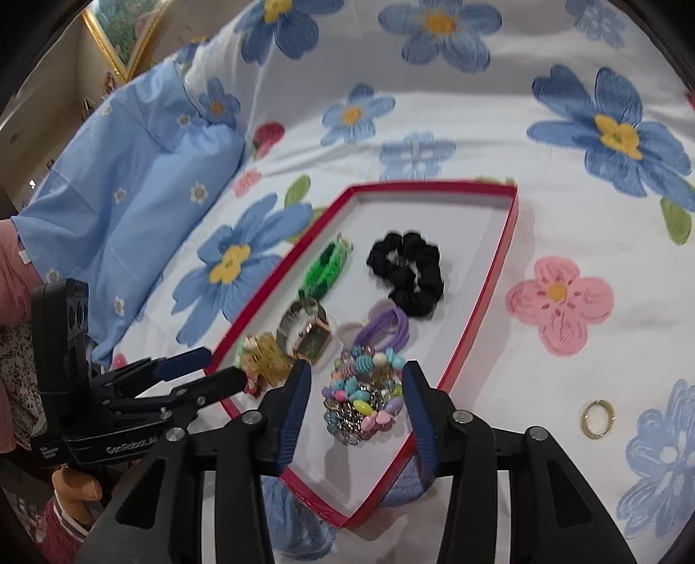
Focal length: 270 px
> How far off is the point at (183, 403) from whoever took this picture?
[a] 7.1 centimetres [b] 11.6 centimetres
[b]
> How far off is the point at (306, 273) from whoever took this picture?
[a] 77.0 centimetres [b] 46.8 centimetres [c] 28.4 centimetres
[c]
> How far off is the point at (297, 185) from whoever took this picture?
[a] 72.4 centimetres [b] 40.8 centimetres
[b]
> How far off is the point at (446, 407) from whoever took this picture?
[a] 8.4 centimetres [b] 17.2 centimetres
[a]
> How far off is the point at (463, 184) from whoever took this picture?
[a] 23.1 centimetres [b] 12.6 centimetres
[a]
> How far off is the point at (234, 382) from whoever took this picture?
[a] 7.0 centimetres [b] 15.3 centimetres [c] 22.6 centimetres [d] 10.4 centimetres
[b]
